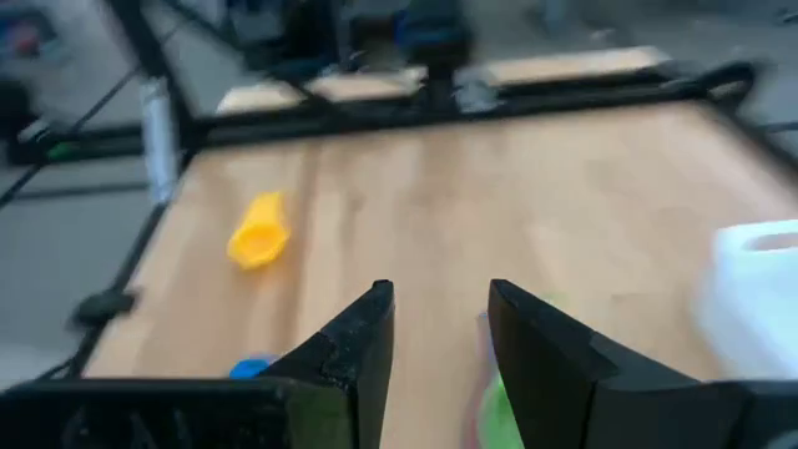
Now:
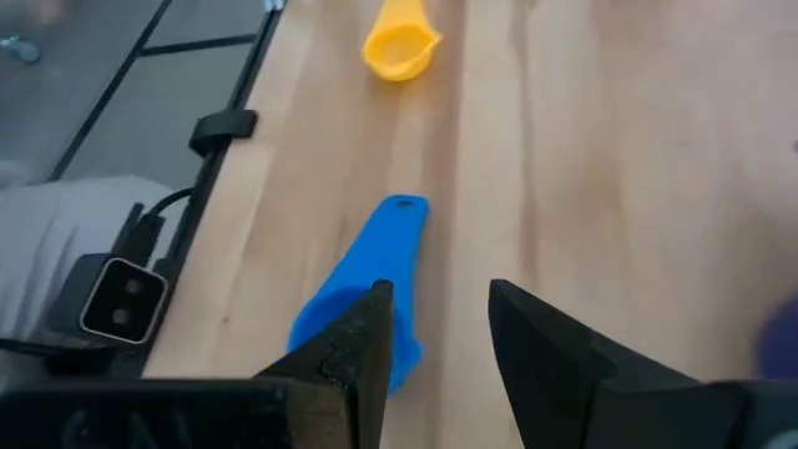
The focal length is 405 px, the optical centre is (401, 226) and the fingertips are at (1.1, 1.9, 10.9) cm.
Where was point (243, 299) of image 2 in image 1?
out of view
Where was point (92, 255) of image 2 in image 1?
out of view
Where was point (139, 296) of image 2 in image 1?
out of view
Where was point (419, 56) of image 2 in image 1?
[275, 246]
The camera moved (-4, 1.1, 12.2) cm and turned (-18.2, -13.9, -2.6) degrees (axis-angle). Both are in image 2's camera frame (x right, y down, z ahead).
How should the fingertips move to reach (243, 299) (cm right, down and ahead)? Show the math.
Same point in image 1: out of view, so can't triangulate
Estimated depth ≈ 25.4 cm
Right of the camera = (x - centre x) × depth / focal length = (243 - 401) × 25.4 / 405 = -9.9 cm
Down from the camera = (y - centre y) × depth / focal length = (299 - 226) × 25.4 / 405 = 4.6 cm
From the fingertips = (right, down, depth) - fingertips = (-9.9, 4.6, 25.4) - (1.1, 1.9, 10.9) = (-11.0, 2.7, 14.5) cm
If I closed now, would that point be between the fingertips? no
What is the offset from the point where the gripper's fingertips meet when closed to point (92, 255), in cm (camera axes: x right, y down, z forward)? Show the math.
Same point in image 1: out of view, so can't triangulate
Estimated depth ≈ 24.6 cm
Right of the camera ≈ -19.0 cm
Down from the camera ≈ 1.8 cm
From the fingertips = (right, down, depth) - fingertips = (-19.0, 1.8, 24.6) - (1.1, 1.9, 10.9) = (-20.1, -0.1, 13.7) cm
If I closed now, would that point be between the fingertips? no
